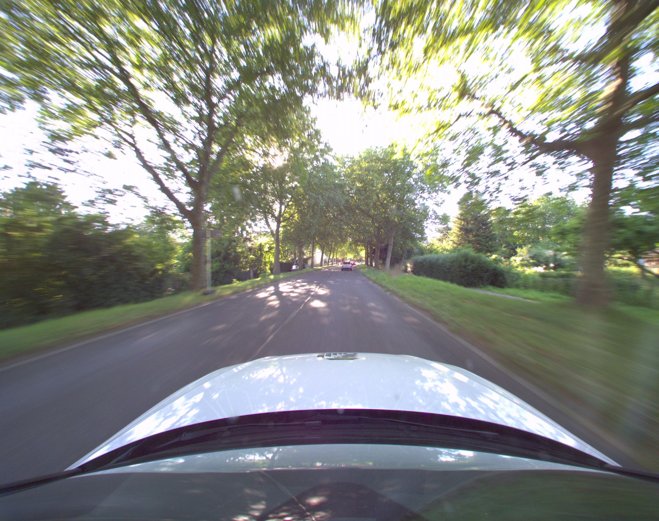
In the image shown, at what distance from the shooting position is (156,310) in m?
7.25

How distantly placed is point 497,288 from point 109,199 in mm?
25029

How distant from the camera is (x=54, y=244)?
33.2 ft

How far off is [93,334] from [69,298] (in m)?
9.93

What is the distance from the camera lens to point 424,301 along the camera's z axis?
26.1ft

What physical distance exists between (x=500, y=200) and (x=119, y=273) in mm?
21565

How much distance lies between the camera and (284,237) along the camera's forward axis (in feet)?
118

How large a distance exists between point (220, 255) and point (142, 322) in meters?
25.7

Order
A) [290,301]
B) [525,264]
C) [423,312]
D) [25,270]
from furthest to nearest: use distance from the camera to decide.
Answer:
1. [525,264]
2. [25,270]
3. [290,301]
4. [423,312]

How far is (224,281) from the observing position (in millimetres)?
26822

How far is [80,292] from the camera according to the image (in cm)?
1202

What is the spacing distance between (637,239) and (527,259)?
13.6 metres

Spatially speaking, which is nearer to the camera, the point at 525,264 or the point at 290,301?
the point at 290,301

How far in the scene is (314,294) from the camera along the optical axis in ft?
37.3

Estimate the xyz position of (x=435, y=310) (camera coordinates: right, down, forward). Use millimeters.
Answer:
(2727, 1386, 6656)

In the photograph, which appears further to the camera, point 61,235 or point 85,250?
point 85,250

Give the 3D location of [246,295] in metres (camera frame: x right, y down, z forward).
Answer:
(-4.01, 1.66, 11.28)

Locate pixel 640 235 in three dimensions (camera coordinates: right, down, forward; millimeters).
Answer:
(17033, -1282, 13719)

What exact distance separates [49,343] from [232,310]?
3899mm

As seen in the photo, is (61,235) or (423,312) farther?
(61,235)

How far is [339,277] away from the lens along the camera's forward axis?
24.3 metres

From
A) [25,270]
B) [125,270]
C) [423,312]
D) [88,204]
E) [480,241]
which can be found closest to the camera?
[423,312]

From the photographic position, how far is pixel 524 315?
19.3 ft
